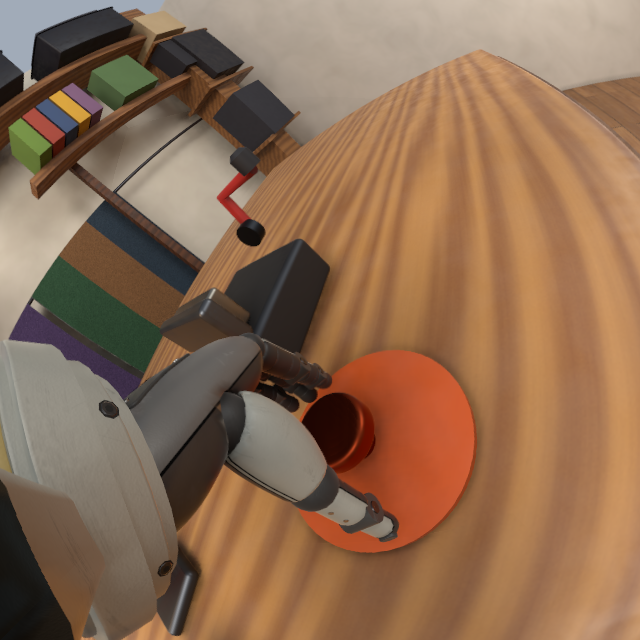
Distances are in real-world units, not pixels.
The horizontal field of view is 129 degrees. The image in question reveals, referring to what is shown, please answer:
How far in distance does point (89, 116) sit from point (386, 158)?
1500 millimetres

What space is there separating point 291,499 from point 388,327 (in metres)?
0.175

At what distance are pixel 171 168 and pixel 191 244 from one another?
2.031ft

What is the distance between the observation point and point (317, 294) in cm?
31.5

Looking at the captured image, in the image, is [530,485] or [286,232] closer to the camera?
[530,485]

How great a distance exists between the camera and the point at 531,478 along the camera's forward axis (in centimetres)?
10.1

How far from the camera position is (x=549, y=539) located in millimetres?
75

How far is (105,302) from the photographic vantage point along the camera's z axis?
1179mm

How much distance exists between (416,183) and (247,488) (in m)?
0.400

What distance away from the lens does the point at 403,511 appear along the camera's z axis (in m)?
0.128

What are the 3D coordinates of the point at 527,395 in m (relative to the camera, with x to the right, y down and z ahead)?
(0.117, 0.043, 0.127)

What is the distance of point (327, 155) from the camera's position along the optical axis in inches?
28.52

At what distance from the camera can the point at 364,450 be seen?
0.136 m

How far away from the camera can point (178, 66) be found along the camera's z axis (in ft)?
4.047

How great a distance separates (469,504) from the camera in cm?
11.6

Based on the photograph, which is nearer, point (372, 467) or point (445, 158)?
point (372, 467)

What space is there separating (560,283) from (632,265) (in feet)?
0.196

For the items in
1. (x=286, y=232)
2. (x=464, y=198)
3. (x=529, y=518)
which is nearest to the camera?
(x=529, y=518)

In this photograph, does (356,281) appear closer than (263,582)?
No

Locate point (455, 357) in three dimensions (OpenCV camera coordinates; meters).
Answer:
(0.091, 0.025, 0.174)

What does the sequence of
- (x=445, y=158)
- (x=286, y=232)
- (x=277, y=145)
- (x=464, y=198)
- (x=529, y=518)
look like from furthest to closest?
1. (x=277, y=145)
2. (x=286, y=232)
3. (x=445, y=158)
4. (x=464, y=198)
5. (x=529, y=518)

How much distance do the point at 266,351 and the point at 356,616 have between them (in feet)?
0.574

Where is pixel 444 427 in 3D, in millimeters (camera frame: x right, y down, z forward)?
(71, 61, 143)
